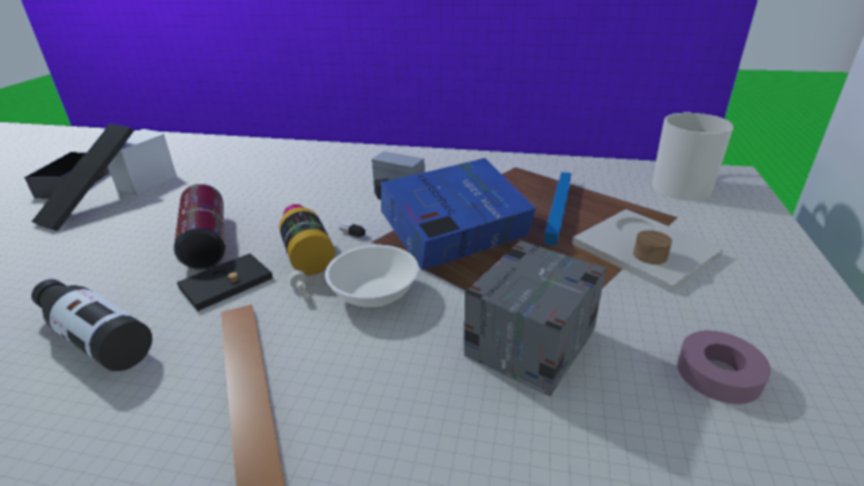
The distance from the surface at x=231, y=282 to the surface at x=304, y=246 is 87 millimetres.
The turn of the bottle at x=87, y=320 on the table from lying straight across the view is 34 deg.
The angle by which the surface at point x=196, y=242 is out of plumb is 0 deg.
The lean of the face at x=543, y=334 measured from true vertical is 0 deg.
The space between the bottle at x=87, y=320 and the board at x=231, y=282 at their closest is 55 millimetres.
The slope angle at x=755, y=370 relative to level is 0 deg.
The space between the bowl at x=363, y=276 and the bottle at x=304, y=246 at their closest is 18 millimetres.
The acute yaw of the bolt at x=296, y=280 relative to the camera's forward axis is 27 deg.
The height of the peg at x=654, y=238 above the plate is 23 millimetres.
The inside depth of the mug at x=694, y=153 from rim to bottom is 94 millimetres.
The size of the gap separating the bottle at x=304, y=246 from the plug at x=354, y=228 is 26 millimetres.
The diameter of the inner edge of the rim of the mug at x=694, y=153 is 79 millimetres.
